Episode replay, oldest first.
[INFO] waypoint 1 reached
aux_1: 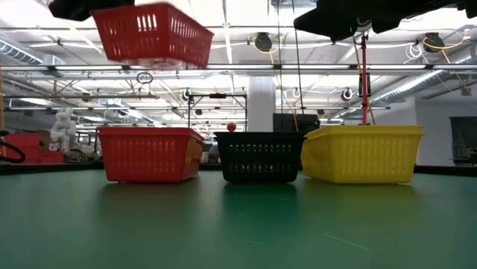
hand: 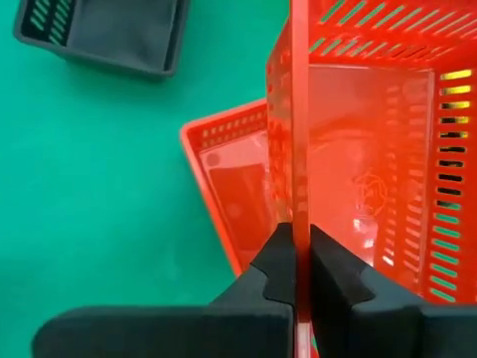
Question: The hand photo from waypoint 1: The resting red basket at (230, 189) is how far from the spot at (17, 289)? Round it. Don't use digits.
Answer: nineteen centimetres

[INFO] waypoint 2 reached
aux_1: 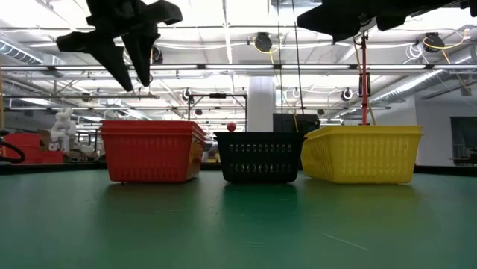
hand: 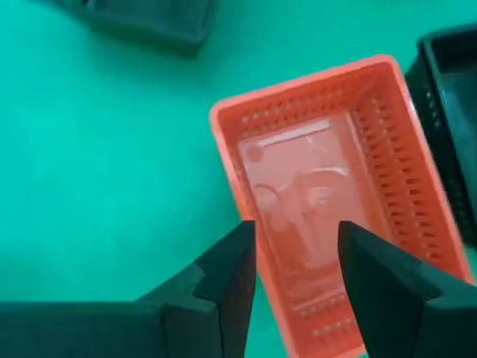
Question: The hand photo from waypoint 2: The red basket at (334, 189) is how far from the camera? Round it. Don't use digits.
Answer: twenty-three centimetres

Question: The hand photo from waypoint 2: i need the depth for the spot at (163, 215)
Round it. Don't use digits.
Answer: twenty-four centimetres

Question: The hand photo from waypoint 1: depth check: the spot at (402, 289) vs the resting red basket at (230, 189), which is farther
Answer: the resting red basket at (230, 189)

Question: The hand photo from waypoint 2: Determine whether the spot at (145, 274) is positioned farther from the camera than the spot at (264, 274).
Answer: yes

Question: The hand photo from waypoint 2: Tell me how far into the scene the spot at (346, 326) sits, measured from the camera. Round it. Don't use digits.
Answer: eighteen centimetres

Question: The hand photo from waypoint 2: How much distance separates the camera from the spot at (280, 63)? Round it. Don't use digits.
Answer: twenty-five centimetres

